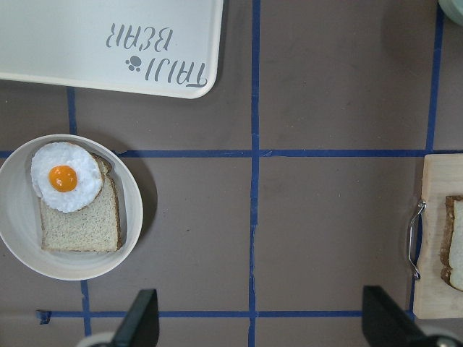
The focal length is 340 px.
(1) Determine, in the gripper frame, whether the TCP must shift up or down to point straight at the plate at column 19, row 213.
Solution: Down
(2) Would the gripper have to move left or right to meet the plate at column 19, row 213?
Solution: Left
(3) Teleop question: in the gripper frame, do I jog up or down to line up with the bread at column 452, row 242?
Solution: Down
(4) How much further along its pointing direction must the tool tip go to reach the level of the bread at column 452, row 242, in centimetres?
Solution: 28.2 centimetres
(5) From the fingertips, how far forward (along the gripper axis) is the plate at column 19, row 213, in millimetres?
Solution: 299 millimetres
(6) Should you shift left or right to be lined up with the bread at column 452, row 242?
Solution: Right
